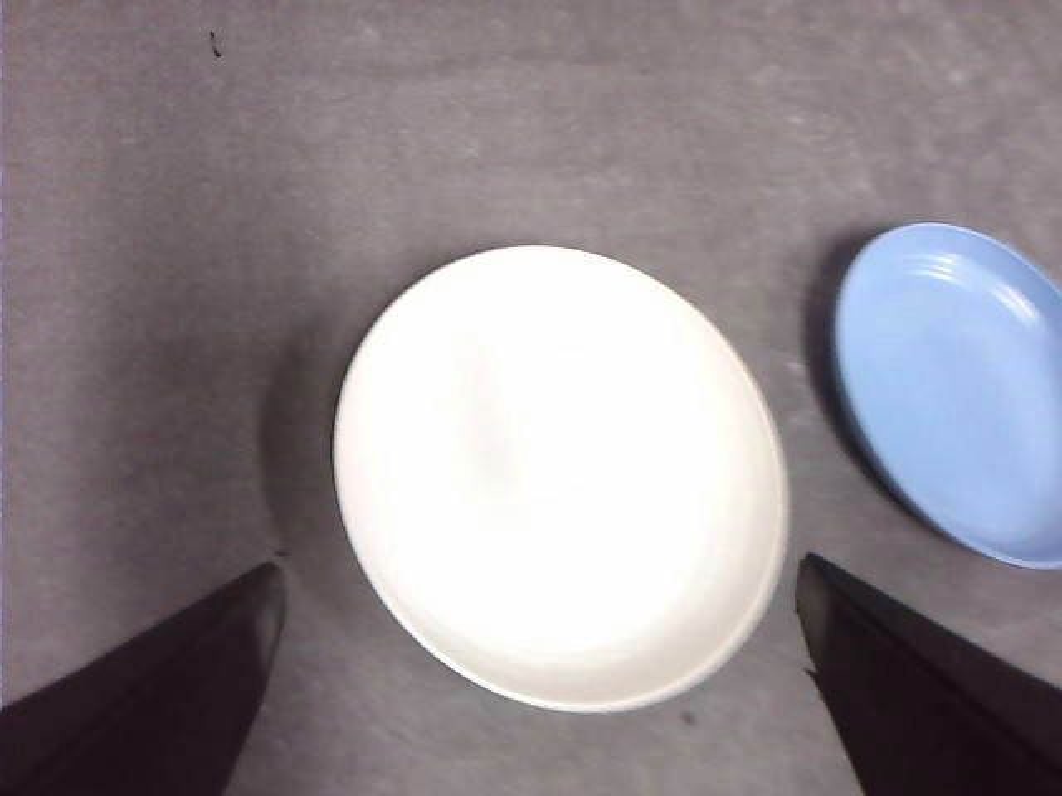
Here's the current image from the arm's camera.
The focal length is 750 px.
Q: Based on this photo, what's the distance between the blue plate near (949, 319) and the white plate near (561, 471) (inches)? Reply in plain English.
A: In the real scene, the blue plate near (949, 319) and the white plate near (561, 471) are separated by 10.6in, point to point.
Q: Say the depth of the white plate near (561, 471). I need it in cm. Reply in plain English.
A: The estimated depth of the white plate near (561, 471) from the camera is 34.6cm.
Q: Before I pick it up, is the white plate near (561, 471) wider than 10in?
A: No.
